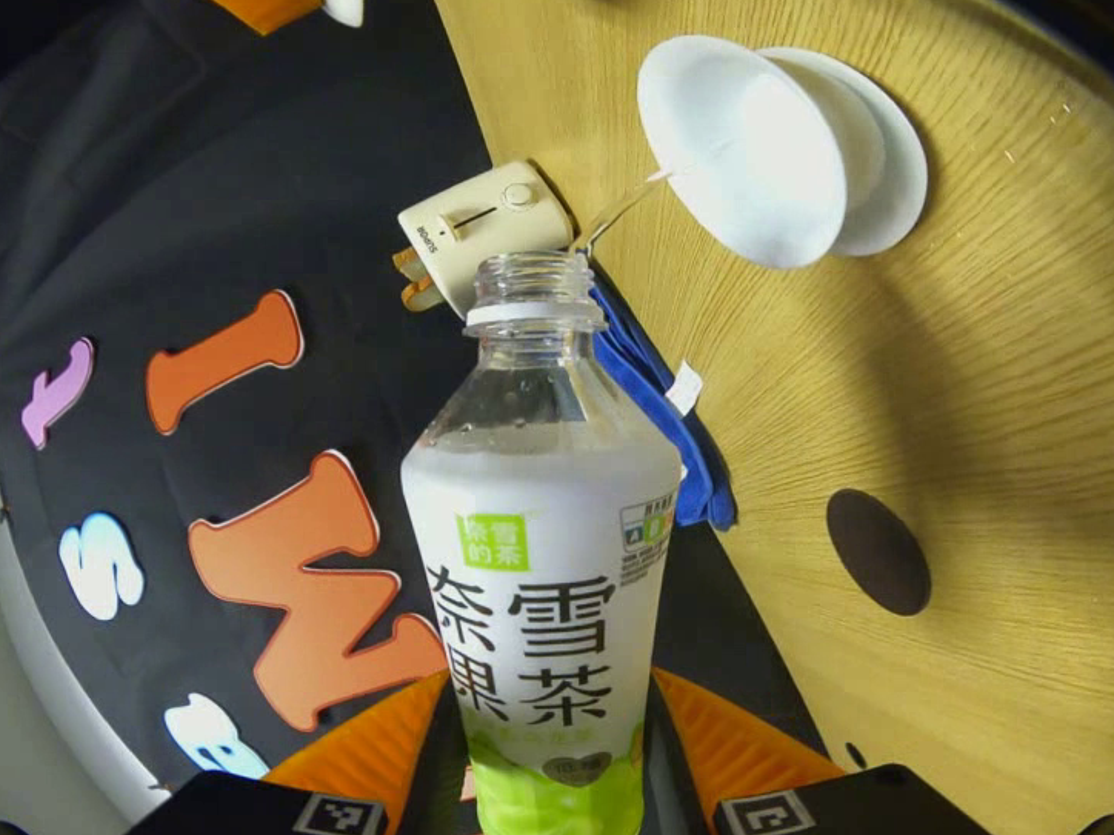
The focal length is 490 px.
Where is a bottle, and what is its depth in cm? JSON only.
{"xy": [539, 475], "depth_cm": 8.1}
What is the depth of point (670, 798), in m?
0.08
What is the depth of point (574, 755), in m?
0.10
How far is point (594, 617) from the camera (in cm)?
9.1
